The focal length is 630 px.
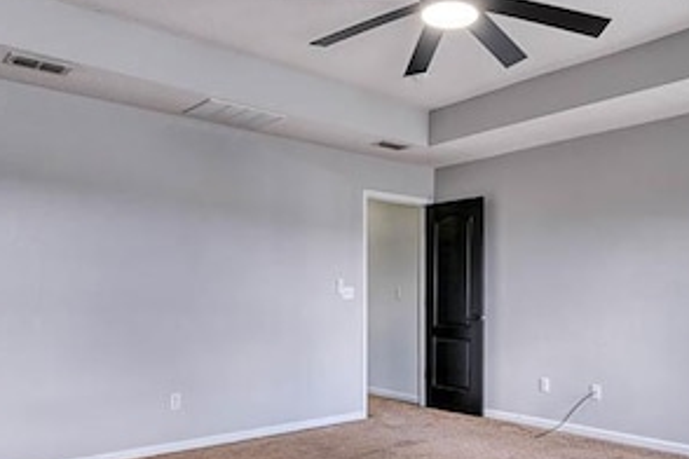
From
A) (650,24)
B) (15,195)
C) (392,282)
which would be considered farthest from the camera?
(392,282)

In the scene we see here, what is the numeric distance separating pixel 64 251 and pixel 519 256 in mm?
3617

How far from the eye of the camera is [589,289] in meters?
4.99

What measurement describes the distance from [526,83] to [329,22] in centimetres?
168

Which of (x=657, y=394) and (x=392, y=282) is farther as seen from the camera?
(x=392, y=282)

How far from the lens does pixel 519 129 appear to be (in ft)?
16.7

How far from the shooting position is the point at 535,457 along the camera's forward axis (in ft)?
13.9

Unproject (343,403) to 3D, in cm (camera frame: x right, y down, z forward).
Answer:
(1, 164, 576)

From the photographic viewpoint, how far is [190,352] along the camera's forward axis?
198 inches

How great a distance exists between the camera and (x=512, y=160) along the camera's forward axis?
587 cm

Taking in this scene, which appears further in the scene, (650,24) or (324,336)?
(324,336)

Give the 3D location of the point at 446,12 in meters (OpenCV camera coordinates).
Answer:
(0.46, -0.91, 2.79)

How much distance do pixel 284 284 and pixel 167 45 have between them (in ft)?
6.79

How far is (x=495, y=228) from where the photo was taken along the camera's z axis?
5935 millimetres

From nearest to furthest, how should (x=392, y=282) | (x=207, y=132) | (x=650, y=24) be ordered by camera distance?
1. (x=650, y=24)
2. (x=207, y=132)
3. (x=392, y=282)

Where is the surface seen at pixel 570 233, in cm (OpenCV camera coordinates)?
(197, 3, 522)

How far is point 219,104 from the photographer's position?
481cm

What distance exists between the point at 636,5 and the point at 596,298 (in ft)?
7.69

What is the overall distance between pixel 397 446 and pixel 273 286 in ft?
5.68

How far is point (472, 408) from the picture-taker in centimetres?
591

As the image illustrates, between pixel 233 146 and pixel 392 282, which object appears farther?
pixel 392 282

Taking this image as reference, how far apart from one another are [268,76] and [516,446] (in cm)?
333

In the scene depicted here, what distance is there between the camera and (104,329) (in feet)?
15.5
